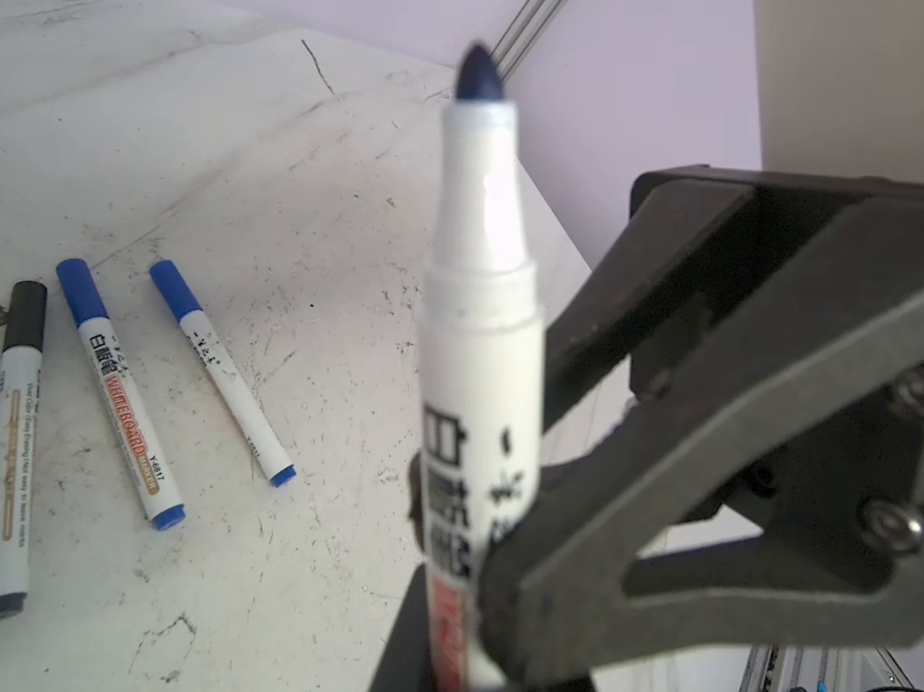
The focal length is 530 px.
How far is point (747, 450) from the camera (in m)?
0.064
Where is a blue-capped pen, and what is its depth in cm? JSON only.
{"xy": [122, 395], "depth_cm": 25.0}
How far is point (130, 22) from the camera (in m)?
0.398
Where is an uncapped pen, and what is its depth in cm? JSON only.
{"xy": [485, 341], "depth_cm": 5.1}
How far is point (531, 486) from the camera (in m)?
0.061
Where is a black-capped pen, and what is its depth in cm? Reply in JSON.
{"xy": [14, 445], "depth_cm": 21.4}
